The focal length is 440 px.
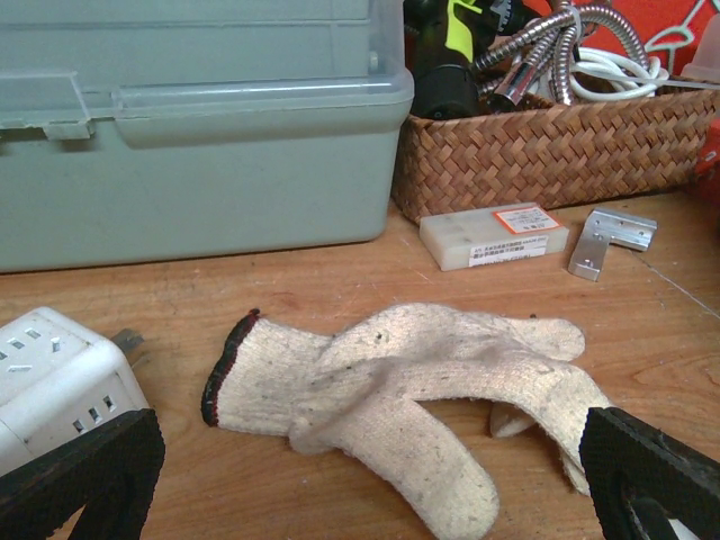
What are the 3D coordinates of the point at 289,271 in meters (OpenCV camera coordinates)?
(-0.054, -0.003, 0.304)

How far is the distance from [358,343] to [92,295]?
184 millimetres

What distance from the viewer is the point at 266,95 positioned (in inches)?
9.55

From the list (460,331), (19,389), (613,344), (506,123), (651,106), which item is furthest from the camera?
(651,106)

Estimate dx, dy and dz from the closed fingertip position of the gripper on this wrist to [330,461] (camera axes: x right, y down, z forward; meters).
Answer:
(-0.017, 0.048, 0.097)

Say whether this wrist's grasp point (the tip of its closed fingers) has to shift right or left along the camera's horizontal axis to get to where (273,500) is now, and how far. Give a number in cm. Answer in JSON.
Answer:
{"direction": "left", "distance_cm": 3.9}

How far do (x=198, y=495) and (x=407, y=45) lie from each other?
376 millimetres

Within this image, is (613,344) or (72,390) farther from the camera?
(613,344)

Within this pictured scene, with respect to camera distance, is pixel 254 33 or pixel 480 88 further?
pixel 480 88

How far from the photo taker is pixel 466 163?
316 millimetres

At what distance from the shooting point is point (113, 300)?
28.0cm

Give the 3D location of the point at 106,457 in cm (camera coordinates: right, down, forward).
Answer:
(-4.6, 3.2, 7.6)

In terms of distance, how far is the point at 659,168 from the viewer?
36.2cm

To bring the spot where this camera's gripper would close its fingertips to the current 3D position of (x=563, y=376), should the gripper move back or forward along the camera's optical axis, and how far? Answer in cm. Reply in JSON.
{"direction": "forward", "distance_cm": 7.4}

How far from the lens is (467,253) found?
30.0cm

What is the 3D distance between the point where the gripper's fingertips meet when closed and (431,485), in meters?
0.078

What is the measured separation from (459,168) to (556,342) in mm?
142

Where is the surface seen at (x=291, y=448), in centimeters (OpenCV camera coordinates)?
(-3.4, 7.8, 19.7)

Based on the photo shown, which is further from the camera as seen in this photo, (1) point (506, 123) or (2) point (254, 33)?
(1) point (506, 123)

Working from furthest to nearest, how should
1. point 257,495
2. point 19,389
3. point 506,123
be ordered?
point 506,123 > point 257,495 > point 19,389

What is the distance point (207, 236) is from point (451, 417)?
19.7 centimetres

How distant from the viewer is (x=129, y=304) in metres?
0.277

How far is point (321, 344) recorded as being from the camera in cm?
23.5

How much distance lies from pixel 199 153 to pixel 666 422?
0.283 m

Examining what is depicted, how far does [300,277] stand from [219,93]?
0.123 metres

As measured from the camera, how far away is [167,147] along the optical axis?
250 millimetres

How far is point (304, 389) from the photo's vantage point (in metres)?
0.213
